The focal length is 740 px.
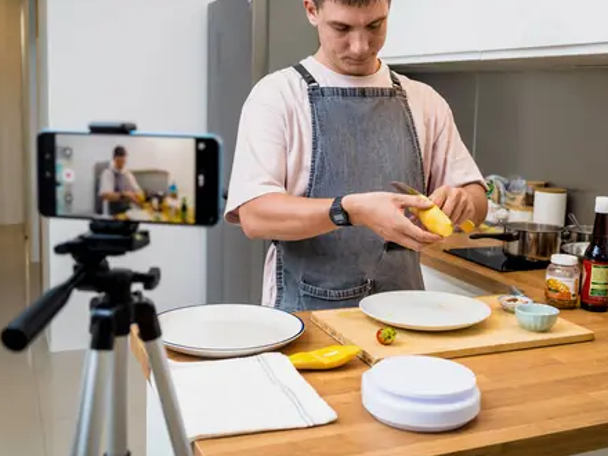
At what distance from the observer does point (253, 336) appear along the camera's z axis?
4.38 feet

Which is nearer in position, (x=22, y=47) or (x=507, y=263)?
(x=507, y=263)

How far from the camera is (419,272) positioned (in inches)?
69.6

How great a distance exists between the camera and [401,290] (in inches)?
64.2

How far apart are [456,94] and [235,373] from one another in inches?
81.0

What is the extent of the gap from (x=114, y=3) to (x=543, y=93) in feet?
6.84

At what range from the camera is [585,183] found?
2.36 metres

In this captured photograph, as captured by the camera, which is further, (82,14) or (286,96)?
(82,14)

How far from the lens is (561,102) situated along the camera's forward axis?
2.42 metres

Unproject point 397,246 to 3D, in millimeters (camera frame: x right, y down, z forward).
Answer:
(209, 42, 1661)

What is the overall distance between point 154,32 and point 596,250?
2639 millimetres

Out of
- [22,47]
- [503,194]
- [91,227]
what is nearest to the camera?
[91,227]

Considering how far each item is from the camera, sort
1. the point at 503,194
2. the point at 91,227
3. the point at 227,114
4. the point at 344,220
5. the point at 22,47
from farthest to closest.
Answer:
the point at 22,47, the point at 227,114, the point at 503,194, the point at 344,220, the point at 91,227

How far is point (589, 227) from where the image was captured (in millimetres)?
2279

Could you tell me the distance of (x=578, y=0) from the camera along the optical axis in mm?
1742

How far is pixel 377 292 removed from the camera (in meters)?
1.67

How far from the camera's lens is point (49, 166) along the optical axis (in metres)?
0.79

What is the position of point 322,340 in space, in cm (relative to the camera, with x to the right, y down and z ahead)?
(3, 21, 137)

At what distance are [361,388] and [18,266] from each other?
4.81m

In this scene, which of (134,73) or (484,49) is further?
(134,73)

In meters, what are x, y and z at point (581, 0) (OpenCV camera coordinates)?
(0.66, -0.54, 1.73)

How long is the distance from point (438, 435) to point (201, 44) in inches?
120

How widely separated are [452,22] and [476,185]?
76cm
